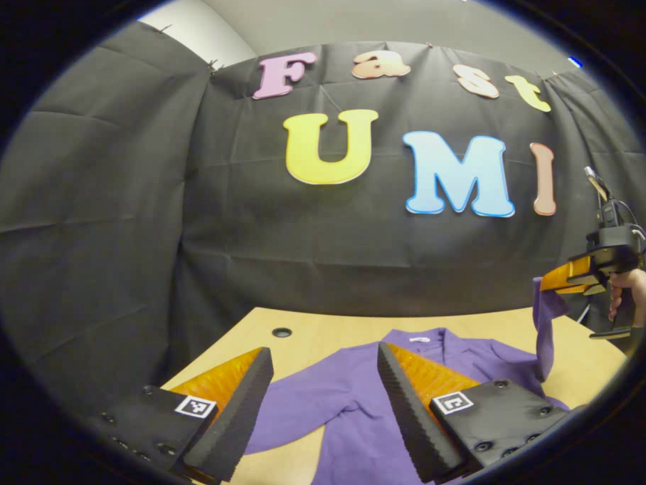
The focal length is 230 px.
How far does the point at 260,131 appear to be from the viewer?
0.814 m

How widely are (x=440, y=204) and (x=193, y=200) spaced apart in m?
0.997

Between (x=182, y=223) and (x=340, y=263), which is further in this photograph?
(x=182, y=223)

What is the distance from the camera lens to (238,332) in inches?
22.01

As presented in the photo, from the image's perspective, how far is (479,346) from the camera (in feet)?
1.428

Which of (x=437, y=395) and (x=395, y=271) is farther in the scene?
(x=395, y=271)

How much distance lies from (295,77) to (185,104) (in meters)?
0.620

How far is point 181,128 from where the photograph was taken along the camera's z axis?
875 millimetres

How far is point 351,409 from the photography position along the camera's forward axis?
28.7 centimetres

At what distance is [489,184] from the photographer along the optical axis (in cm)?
60.8

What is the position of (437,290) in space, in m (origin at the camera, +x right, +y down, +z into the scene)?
(0.389, 0.186, 0.690)

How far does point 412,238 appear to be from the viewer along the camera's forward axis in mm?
693

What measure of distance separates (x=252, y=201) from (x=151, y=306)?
0.690 m

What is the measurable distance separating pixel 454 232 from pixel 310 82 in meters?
0.897

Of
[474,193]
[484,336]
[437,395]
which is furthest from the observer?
[474,193]

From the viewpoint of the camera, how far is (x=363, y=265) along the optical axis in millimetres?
737

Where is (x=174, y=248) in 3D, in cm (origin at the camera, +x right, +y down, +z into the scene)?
(-71.6, 2.9, 93.1)

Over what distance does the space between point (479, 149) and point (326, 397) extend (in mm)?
930

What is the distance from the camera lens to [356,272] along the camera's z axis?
744 mm

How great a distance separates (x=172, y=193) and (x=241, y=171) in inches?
16.11

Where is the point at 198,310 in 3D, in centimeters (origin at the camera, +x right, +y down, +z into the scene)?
(-59.7, 36.6, 93.3)

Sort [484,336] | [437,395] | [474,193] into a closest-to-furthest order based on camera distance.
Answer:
[437,395] → [484,336] → [474,193]

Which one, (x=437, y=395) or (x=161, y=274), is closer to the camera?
(x=437, y=395)
